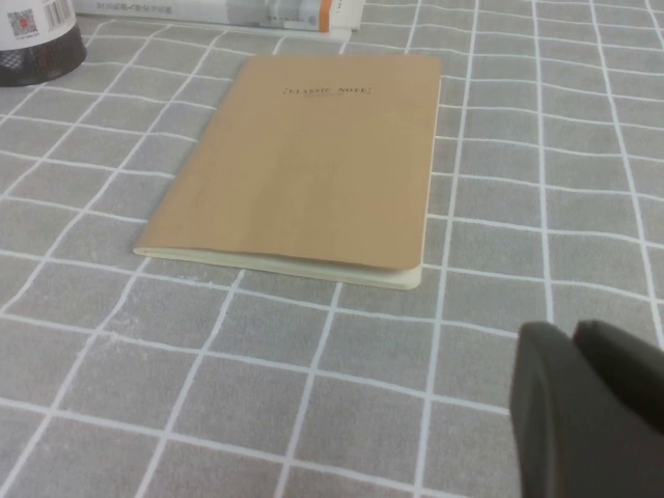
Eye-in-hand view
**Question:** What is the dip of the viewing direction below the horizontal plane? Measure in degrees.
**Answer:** 43

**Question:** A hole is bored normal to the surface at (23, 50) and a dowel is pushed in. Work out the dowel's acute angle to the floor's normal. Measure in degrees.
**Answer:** 90

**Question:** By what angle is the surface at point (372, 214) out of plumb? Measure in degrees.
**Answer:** 89

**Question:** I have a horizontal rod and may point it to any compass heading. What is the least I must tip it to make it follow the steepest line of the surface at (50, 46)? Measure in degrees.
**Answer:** 88

